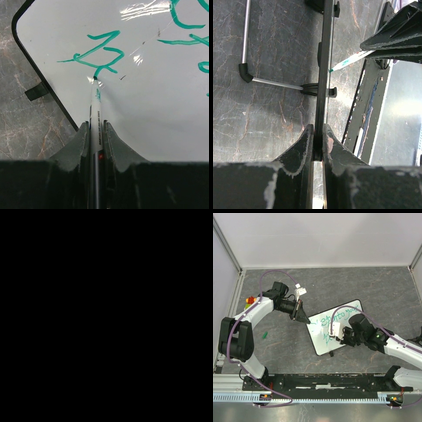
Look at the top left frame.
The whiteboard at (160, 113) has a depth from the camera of 17 cm.
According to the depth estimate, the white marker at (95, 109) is 15 cm from the camera.
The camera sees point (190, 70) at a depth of 15 cm.
